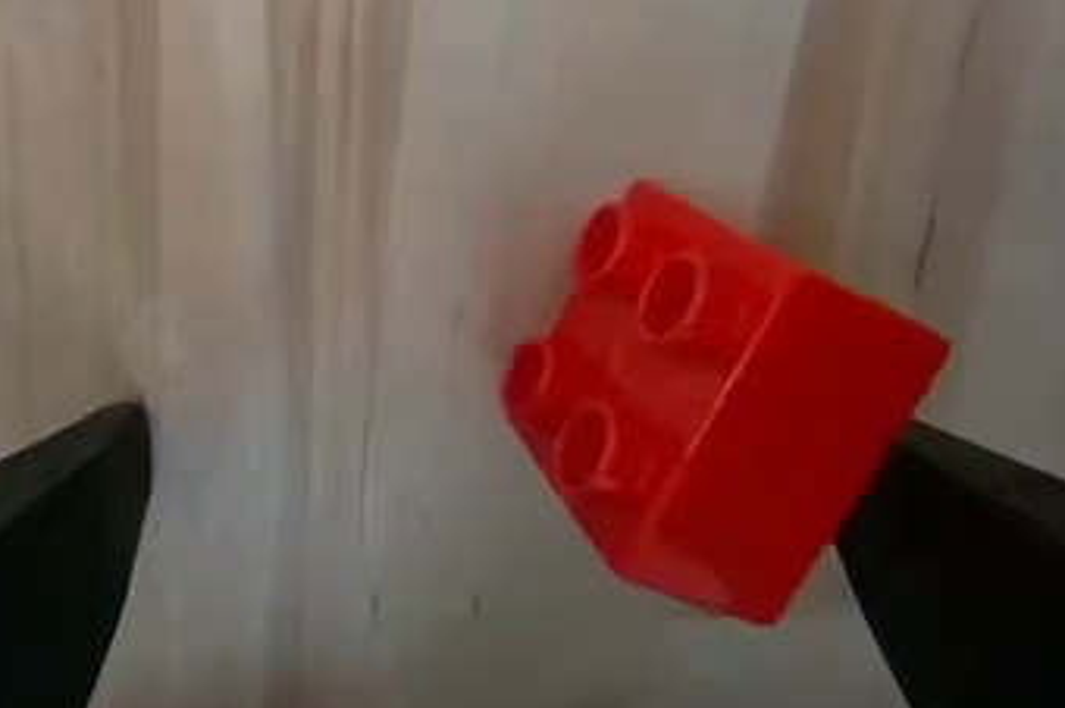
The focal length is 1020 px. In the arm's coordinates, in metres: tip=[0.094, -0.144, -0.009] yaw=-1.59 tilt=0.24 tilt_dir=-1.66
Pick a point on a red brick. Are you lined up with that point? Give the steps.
Red brick: pixel (718, 440)
Spot straight below the gripper: (491, 445)
Gap right in the picture ≈ 0.010 m
Gap up in the picture ≈ 0.016 m
Picture right, in the arm's axes = (cos(yaw), sin(yaw)) = (cos(-1.59), sin(-1.59)) = (-0.019, -1.000)
Picture up, in the arm's axes = (-sin(yaw), cos(yaw)) = (1.000, -0.019)
Move = gap right · picture right + gap up · picture up = 0.010 · (-0.019, -1.000) + 0.016 · (1.000, -0.019) = (0.016, -0.010) m
New position = tip + move = (0.094, -0.144) + (0.016, -0.010) = (0.110, -0.154) m
Length of the move = √(0.016² + (-0.010)²) = 0.019 m
Lined up (within 0.02 m)? 0.019 < 0.02, so yes
